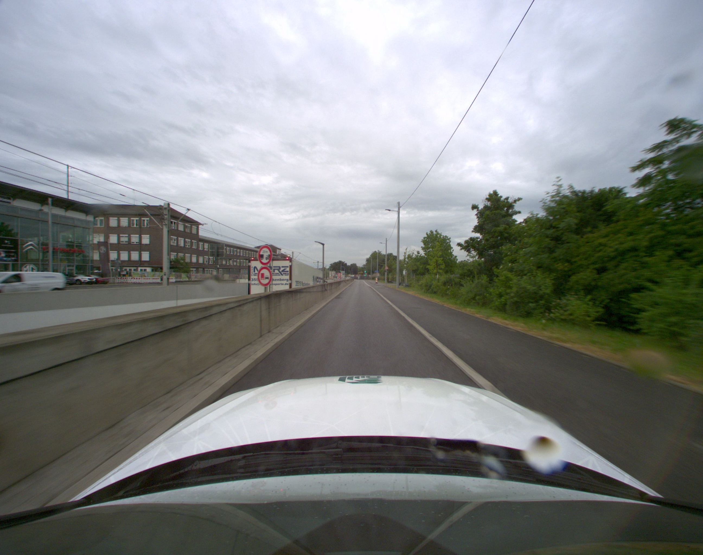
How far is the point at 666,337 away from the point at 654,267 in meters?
2.10

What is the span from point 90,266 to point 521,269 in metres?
59.3

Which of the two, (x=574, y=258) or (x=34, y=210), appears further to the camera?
(x=34, y=210)

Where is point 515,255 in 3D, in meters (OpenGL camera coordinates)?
(7.73, 0.97, -12.73)

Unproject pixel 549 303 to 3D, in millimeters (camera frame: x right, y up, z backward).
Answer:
(6915, -988, -9397)

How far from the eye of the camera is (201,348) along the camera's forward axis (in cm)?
389

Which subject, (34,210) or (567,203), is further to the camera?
(34,210)

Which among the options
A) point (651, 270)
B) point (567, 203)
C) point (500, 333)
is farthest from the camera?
point (567, 203)

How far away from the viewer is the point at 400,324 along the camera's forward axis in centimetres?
832

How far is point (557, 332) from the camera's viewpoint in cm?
668

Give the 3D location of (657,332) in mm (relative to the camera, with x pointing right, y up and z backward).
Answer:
(6398, -1190, -5594)

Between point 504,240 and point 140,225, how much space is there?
73613mm

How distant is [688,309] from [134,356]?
9151 mm

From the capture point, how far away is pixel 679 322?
5285 millimetres

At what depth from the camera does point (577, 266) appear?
948 cm

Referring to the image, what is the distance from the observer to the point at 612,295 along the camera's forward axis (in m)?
7.91

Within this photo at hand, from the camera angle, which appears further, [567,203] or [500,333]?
[567,203]

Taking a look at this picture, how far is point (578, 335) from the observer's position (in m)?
6.39

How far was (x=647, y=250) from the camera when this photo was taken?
305 inches

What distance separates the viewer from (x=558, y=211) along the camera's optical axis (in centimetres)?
981

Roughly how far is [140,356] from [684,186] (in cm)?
1452

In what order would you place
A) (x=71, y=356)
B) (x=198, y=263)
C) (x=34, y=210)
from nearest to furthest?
1. (x=71, y=356)
2. (x=34, y=210)
3. (x=198, y=263)

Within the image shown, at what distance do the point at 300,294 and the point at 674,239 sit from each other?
11.7 meters
